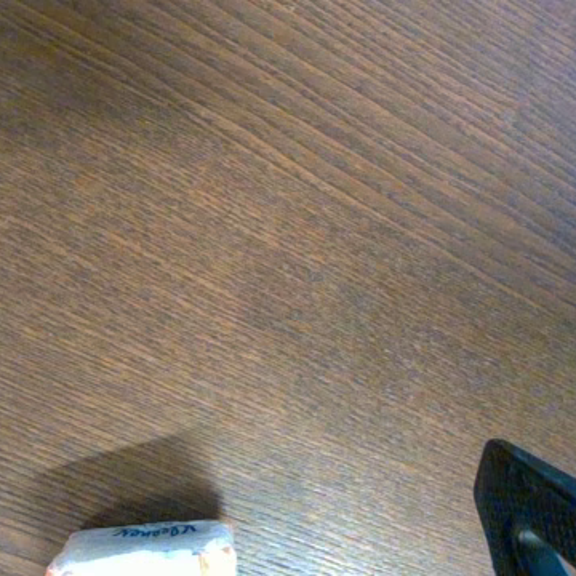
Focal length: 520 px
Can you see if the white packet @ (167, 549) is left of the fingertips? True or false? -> True.
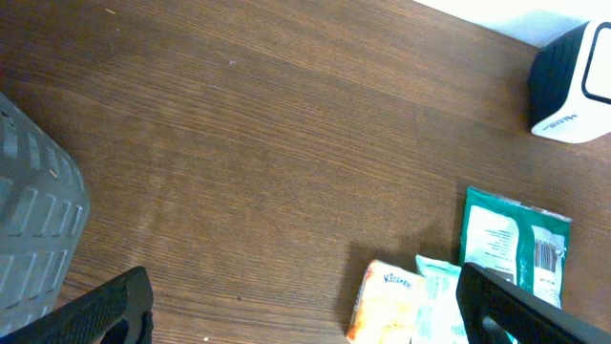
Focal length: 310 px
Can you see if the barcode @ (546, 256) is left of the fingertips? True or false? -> False.
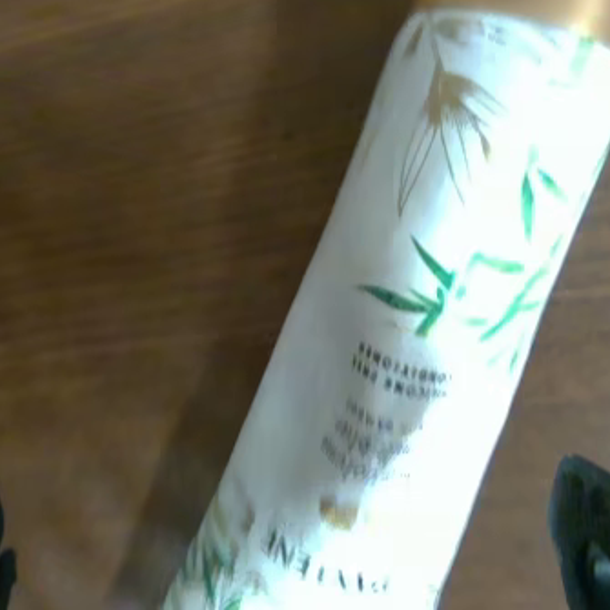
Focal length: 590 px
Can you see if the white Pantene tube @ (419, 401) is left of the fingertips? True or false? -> False.
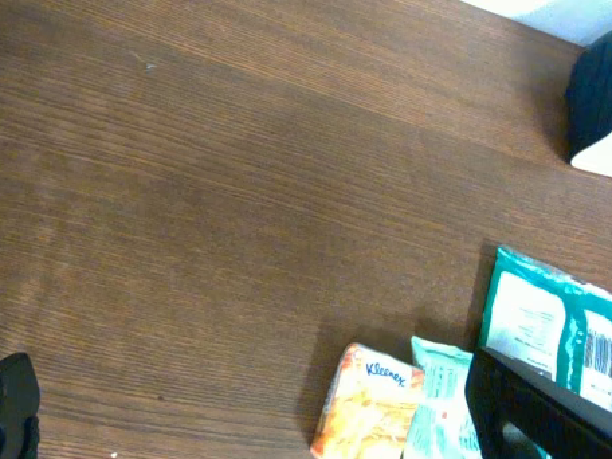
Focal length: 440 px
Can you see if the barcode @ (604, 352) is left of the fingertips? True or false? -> False.
